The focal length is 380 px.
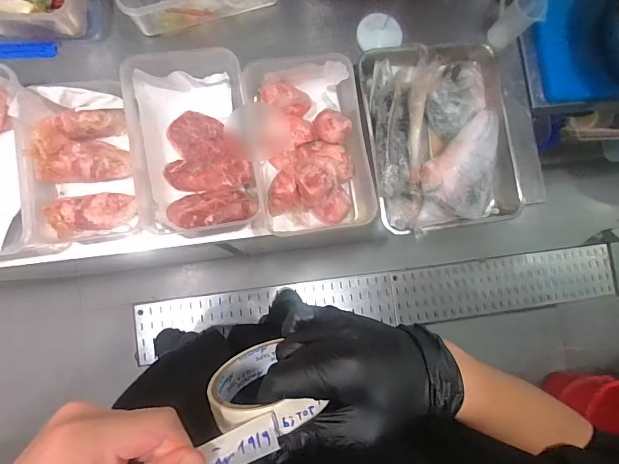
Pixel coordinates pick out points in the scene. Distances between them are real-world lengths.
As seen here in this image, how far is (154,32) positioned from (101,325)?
3.509ft

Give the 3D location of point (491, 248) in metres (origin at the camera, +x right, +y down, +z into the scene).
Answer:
(0.884, 0.080, 1.842)

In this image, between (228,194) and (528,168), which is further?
(528,168)

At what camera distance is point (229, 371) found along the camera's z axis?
29.8 cm

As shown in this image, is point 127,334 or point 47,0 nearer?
point 47,0

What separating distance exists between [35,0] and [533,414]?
2.538 ft

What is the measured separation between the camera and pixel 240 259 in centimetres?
132.7

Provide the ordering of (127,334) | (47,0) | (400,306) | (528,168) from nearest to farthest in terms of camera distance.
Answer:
(47,0), (528,168), (127,334), (400,306)

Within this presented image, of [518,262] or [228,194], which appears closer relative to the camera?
[228,194]

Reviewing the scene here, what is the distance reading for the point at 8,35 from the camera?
578 mm

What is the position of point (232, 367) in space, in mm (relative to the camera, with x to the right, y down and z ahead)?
(-61, 108, 301)

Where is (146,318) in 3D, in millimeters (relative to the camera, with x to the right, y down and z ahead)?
(-566, 302, 1318)

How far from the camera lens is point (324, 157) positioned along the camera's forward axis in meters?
0.530

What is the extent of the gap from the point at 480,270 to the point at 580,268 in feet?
1.287

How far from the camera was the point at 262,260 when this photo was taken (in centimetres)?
133.2

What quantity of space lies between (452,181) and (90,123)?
0.524 metres

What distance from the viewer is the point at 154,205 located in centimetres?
55.0

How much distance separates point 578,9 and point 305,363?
82.6cm

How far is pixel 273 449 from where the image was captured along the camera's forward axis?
227mm

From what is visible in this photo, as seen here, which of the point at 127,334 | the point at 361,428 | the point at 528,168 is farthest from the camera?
the point at 127,334

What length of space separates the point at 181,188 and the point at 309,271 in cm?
86.1

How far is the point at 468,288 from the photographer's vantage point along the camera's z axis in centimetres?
152.1

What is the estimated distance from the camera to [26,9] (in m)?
0.522
